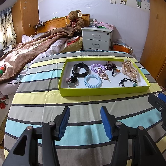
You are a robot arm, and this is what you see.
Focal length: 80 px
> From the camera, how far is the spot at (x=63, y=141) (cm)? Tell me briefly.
12.2 centimetres.
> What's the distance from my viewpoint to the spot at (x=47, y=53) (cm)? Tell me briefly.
Around 56.8 centimetres.
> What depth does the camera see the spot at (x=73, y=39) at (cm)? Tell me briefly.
The spot at (x=73, y=39) sits about 95.3 centimetres away.
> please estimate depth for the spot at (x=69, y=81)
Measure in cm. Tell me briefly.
Estimated at 22.4 centimetres.
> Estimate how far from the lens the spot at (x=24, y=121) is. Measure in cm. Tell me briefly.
Somewhere near 14.5 centimetres.
